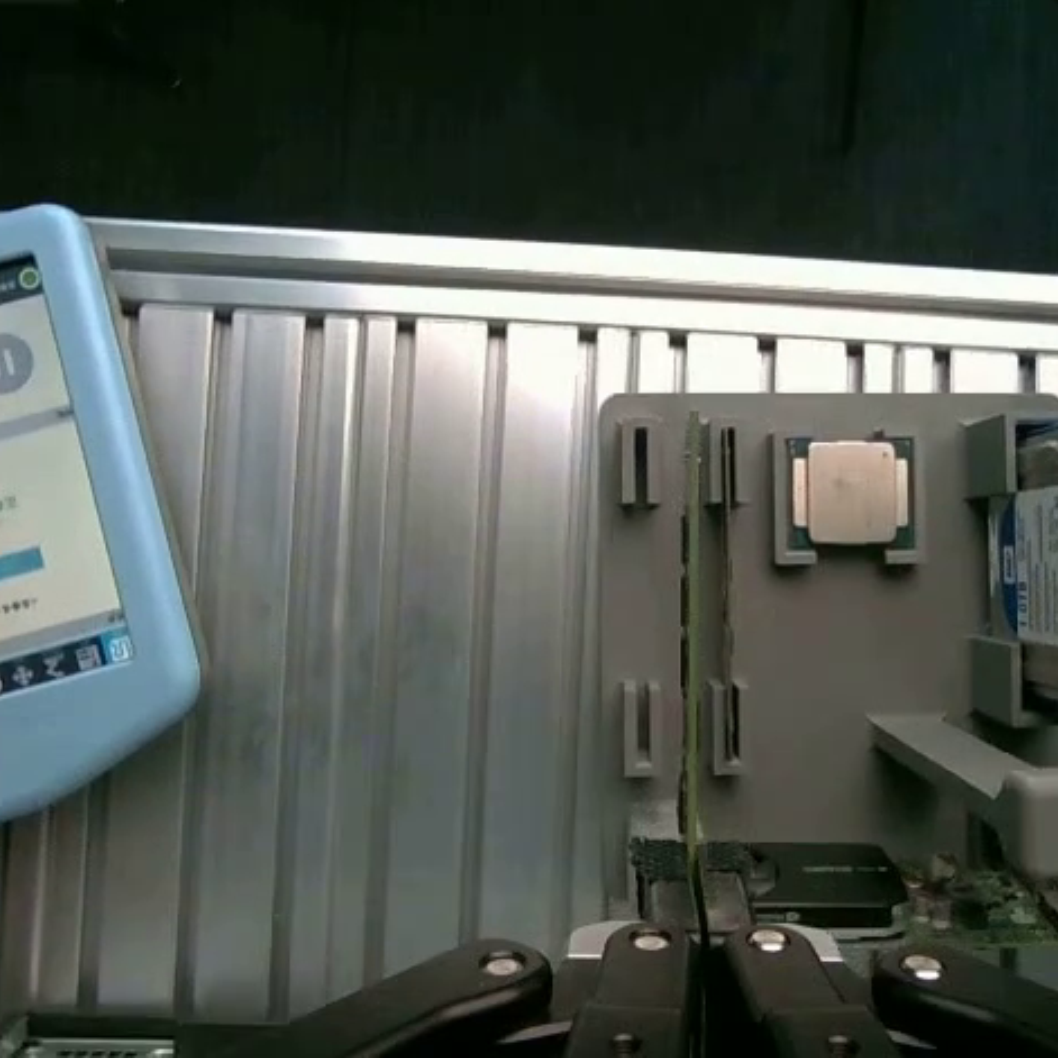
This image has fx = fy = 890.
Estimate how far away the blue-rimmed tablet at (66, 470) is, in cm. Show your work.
Actual span ≈ 22.4 cm
Edge pixels: (66, 212), (66, 791)
Apparent span = 791 - 212 = 579 px
Depth = focal length × actual span / apparent span = 890 × 22.4 / 579 = 34.4 cm
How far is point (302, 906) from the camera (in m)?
0.37
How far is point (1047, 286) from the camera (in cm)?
40.3
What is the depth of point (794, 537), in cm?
37.3
